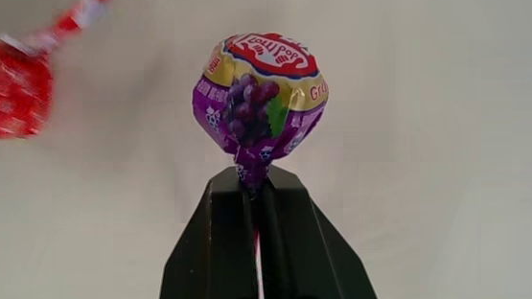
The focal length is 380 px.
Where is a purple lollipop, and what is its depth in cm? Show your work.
Position in the image: (261, 103)
Edges: (215, 141), (302, 46)
Size in pixels = √((302 − 215)² + (141 − 46)²) = 129 px
Actual size ≈ 3.1 cm
Depth = focal length × actual size / size in pixels = 380 × 3.1 / 129 = 9.1 cm
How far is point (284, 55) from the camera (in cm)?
8.8
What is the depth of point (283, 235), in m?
0.070
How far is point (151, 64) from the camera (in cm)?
13.2
